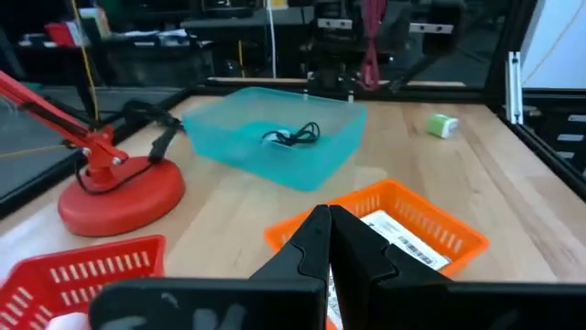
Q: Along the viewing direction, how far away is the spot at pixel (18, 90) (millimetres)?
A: About 328 millimetres
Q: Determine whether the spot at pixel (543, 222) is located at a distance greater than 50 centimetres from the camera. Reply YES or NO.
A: NO
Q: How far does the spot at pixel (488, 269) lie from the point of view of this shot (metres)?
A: About 0.285 metres
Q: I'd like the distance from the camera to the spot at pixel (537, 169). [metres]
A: About 0.434 metres
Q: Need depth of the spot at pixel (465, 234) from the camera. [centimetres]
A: About 25.3 centimetres
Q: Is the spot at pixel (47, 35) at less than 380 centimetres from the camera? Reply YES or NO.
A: YES
